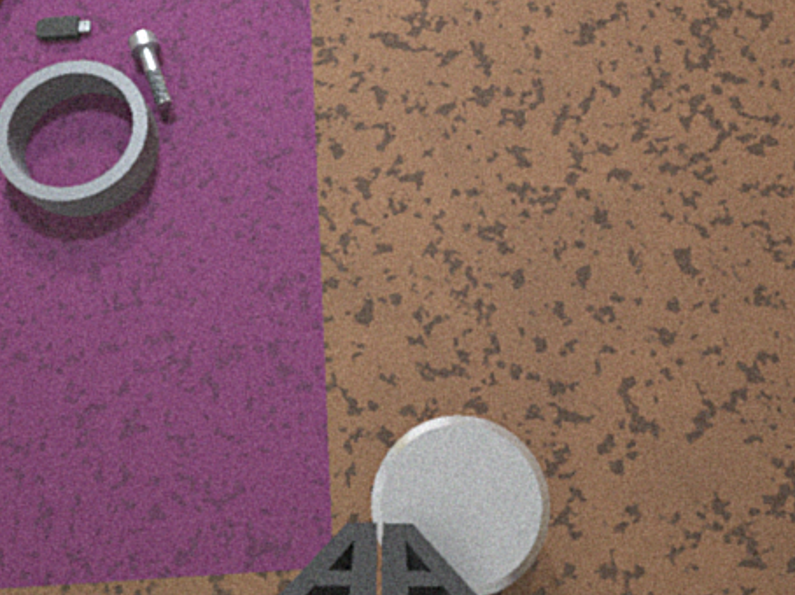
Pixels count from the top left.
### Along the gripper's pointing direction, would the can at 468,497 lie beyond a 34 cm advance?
no

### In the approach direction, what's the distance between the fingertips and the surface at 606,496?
31.2 cm

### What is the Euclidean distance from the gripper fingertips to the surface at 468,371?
36.8 cm

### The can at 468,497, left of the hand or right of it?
right

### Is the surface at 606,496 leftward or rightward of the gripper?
right

